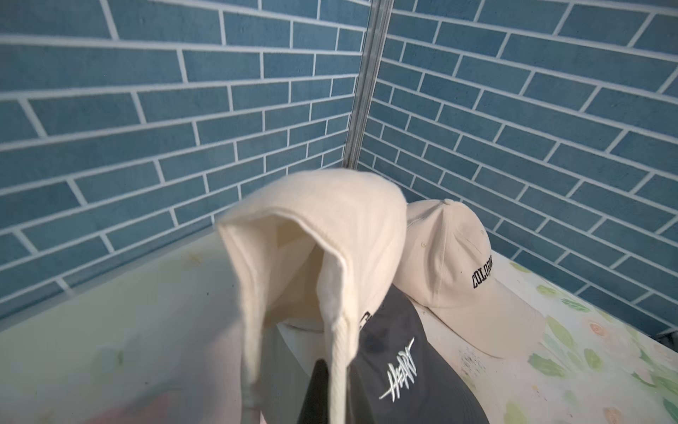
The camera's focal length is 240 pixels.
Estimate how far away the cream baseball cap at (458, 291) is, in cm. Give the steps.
Physical span ≈ 13.2 cm
Opposite edges: (437, 317), (491, 251)
Span in the image = √((491 - 437)² + (317 - 251)²) = 85 px
Distance from the camera = focal length · physical span / span in the image = 240 · 13.2 / 85 = 37.3 cm
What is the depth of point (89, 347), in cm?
26.7
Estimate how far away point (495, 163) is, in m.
0.501
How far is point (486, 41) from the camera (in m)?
0.435
